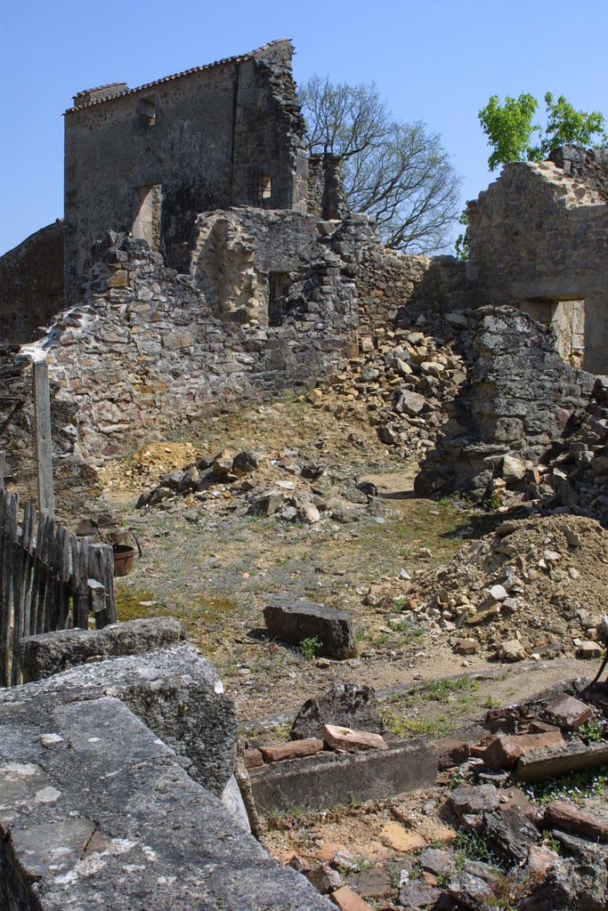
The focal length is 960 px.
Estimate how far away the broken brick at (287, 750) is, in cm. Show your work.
Edge pixels: (261, 755), (324, 744)
Real size: about 29.5 cm
Apparent size = sqrt((324 - 261)^2 + (755 - 744)^2) = 64 px
Depth = focal length * real size / apparent size = 960 * 29.5 / 64 = 442.5 cm
